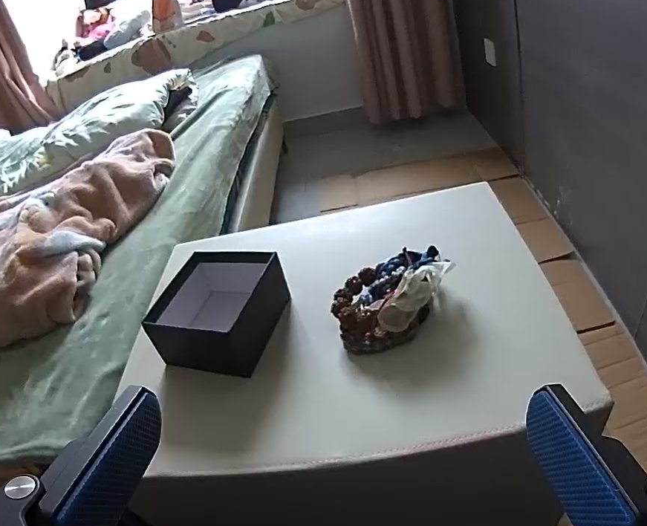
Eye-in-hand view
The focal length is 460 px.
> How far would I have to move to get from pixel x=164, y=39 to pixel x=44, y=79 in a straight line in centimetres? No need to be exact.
72 cm.
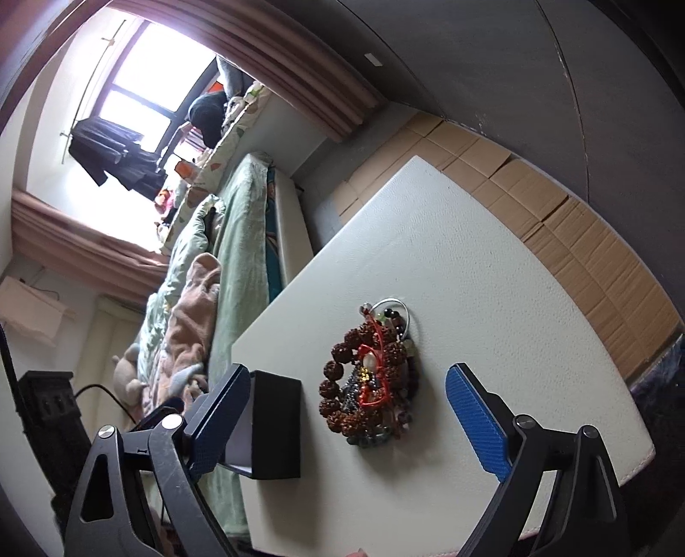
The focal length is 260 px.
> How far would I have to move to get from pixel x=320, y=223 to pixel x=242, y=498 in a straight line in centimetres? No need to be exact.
123 cm.
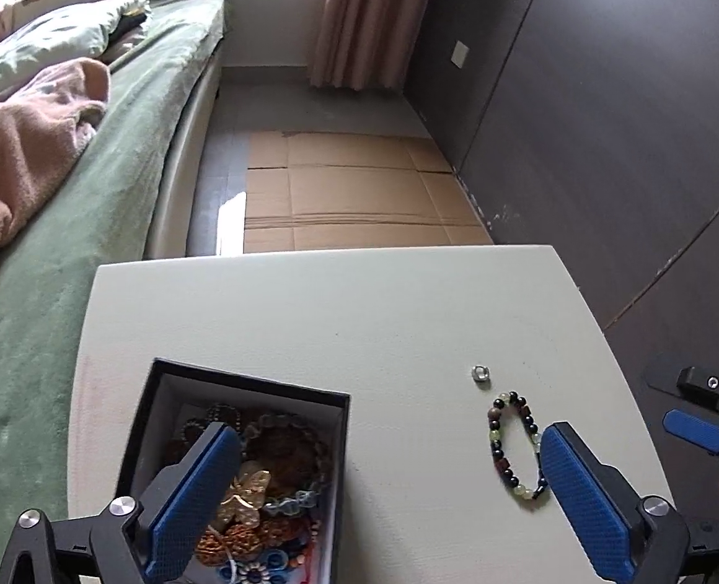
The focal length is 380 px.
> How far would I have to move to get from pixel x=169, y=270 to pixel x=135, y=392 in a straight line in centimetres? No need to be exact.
10 cm.
